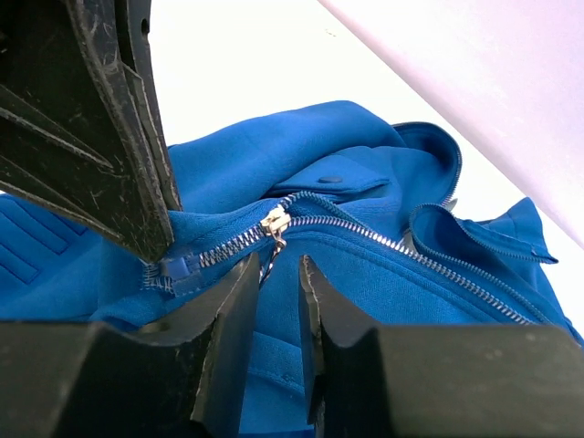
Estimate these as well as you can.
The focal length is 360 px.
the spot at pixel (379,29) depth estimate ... 62.9 cm
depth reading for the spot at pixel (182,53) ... 45.1 cm
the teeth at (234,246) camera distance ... 14.6 cm
